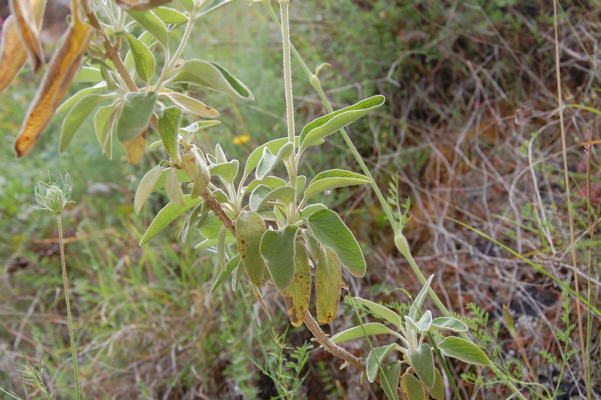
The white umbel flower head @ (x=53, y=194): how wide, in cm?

2.6 centimeters

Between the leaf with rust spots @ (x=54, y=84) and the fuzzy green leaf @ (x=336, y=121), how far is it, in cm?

14.6 centimeters

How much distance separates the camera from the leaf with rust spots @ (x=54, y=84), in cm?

36.5 centimeters

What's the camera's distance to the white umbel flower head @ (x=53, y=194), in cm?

52.2 centimeters

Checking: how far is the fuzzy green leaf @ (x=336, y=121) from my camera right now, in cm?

43.4 centimeters

